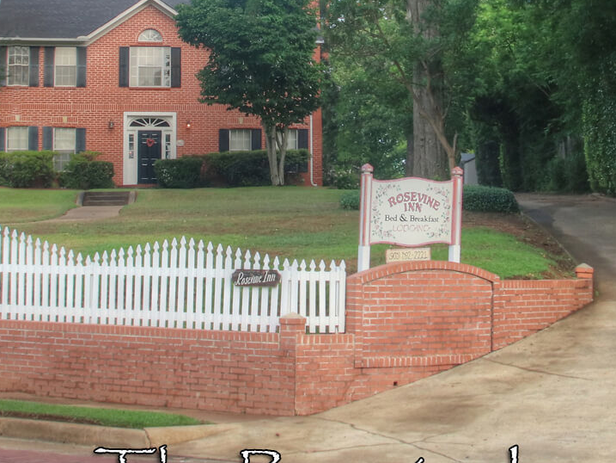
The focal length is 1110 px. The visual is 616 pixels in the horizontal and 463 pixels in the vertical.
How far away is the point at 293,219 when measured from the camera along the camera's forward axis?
21566 millimetres

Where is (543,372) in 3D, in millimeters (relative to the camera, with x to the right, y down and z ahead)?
(2468, 1471, 11550)

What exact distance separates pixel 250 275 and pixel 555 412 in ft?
11.3

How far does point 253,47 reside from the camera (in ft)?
111

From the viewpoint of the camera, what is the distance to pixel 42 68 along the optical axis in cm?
3946

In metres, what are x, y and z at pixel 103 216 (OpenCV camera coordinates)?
(-4.60, -0.35, 25.39)

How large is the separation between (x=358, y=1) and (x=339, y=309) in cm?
1517

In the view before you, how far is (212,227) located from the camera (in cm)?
2071

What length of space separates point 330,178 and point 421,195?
2853 cm

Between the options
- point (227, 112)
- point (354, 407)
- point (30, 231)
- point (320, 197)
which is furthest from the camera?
point (227, 112)

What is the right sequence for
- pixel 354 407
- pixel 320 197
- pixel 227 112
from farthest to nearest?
pixel 227 112
pixel 320 197
pixel 354 407

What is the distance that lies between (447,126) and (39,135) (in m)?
18.3

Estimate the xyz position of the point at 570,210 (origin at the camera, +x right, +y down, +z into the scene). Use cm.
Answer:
(528, -42, 2205)

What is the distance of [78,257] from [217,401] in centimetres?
249

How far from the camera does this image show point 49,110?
39.4 m

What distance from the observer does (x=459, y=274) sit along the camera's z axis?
40.8 feet

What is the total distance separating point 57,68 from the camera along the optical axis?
130ft

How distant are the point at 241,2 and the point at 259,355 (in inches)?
1009

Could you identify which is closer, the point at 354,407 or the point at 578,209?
the point at 354,407

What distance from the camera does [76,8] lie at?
4171 centimetres

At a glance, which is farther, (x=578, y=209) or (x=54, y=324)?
(x=578, y=209)

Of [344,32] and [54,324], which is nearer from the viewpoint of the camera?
[54,324]

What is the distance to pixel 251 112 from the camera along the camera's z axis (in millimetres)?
35108
